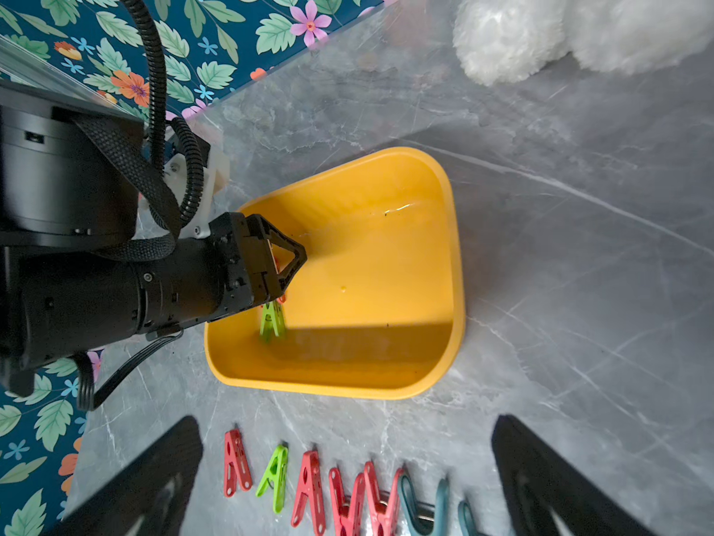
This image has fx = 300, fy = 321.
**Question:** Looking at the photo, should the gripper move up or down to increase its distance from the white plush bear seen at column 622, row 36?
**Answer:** down

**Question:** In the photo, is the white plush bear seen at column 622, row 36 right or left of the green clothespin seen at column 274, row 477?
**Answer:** right

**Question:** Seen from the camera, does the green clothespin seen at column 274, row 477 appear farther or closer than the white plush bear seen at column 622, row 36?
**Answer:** farther

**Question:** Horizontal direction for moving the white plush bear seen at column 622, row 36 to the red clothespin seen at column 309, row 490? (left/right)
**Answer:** left

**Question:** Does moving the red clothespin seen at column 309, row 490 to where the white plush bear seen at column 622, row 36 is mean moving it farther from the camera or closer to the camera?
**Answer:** closer

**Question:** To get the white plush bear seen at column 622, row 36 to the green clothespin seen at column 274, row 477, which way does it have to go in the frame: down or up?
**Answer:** down

